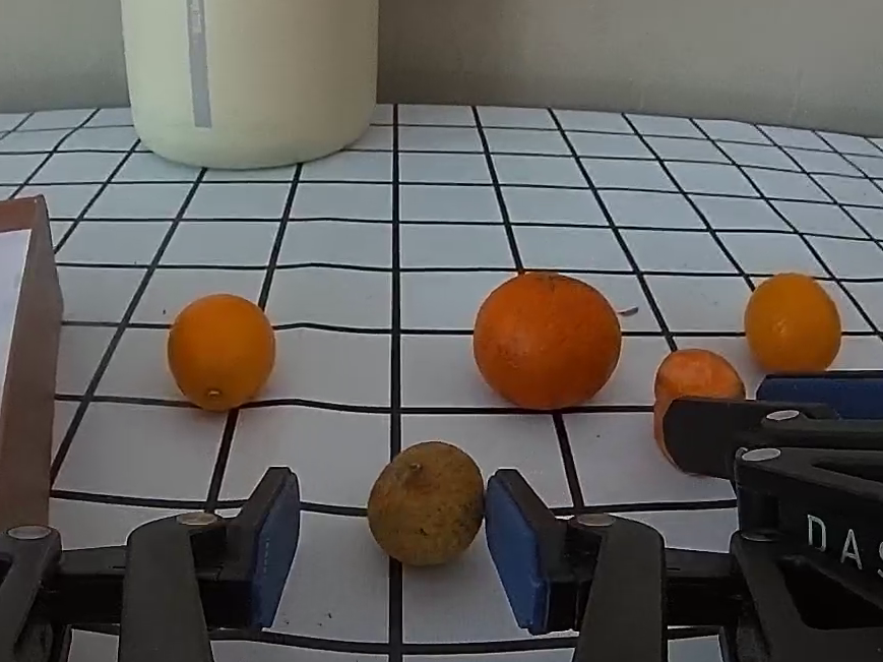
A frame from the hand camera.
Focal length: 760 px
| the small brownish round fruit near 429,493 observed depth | 6in |
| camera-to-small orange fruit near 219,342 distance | 8in |
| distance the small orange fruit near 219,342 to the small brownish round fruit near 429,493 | 3in |
